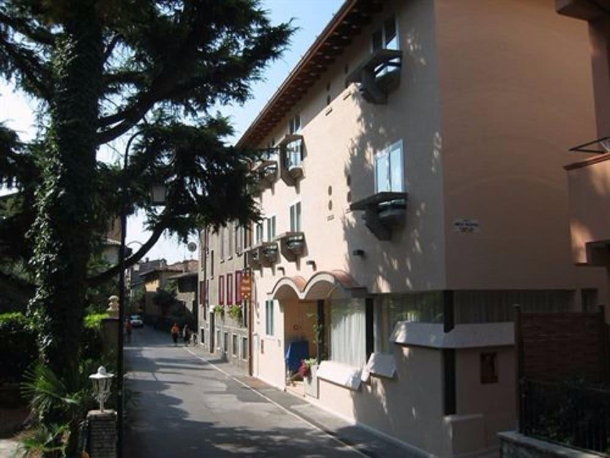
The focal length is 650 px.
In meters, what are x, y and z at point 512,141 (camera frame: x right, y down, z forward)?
(4.19, -1.76, 13.17)

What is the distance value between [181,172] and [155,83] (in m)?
2.26

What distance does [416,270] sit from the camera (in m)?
13.5

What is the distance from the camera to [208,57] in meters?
15.5

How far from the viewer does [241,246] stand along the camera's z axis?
32656 millimetres

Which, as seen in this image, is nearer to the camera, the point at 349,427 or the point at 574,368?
the point at 574,368

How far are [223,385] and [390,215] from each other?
14609 mm

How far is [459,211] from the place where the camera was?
496 inches

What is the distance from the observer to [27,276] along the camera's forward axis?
57.4 ft

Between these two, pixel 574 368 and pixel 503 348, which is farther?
pixel 503 348

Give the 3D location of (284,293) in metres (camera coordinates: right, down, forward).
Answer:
(-0.73, 2.30, 23.30)

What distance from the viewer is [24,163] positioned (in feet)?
52.4

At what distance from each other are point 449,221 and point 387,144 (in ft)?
10.6

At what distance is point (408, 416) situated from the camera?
13930mm

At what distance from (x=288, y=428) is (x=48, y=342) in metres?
6.63

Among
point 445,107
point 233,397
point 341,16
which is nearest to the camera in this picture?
point 445,107

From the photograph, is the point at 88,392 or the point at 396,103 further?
the point at 396,103

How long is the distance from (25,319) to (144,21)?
898 centimetres

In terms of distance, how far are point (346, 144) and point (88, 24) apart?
718 cm

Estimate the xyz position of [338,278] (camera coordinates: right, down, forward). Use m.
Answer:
(0.86, 1.27, 16.89)

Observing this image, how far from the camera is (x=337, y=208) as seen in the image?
60.5ft

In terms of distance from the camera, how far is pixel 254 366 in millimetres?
28812

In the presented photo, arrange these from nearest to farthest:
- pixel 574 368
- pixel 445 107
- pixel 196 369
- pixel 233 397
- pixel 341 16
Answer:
pixel 574 368
pixel 445 107
pixel 341 16
pixel 233 397
pixel 196 369
